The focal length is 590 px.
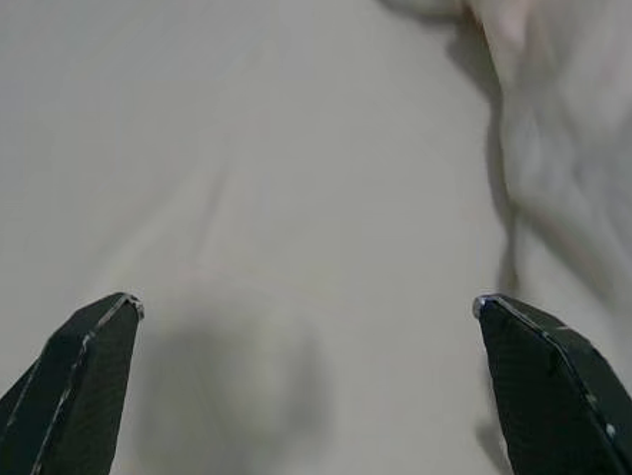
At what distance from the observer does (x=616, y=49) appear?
0.950ft

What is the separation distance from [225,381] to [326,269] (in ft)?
0.258

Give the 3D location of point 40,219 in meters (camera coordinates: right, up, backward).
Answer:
(-0.177, 0.011, -0.364)

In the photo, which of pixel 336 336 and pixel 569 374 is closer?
pixel 569 374

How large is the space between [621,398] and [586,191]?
0.244 metres

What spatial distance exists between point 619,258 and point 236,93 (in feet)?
0.805

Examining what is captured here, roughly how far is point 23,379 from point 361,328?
9.00 inches

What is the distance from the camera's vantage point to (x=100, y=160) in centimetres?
37.9

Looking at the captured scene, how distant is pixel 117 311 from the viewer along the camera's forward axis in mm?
100

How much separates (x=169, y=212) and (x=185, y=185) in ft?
0.067

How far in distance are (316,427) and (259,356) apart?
0.046 metres

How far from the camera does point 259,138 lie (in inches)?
14.39

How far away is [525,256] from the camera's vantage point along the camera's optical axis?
296mm

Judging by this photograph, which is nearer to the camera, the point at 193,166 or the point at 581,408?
the point at 581,408

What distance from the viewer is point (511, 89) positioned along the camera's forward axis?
34.1 centimetres

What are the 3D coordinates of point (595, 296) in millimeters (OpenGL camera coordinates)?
(124, -27, -270)

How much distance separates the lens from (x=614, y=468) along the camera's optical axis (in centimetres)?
7.2

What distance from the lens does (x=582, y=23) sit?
314mm

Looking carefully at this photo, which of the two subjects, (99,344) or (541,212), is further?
(541,212)

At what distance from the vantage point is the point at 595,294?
27.0 cm

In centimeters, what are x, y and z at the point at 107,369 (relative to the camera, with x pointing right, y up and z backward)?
(-3.3, -2.1, -9.2)
